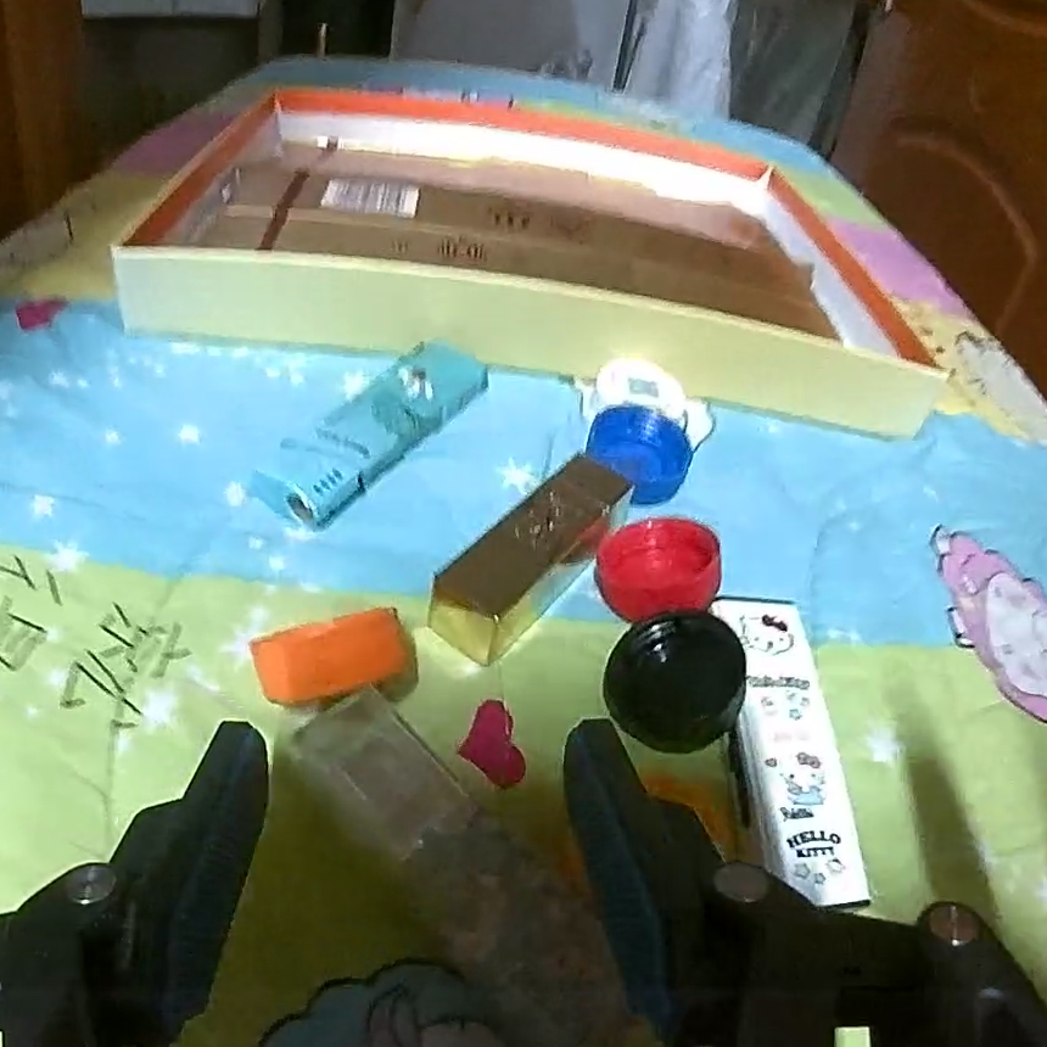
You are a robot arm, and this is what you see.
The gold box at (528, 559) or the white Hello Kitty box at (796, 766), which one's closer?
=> the white Hello Kitty box
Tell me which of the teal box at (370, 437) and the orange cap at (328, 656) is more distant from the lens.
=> the teal box
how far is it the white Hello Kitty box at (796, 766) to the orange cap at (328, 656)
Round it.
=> ~10 cm
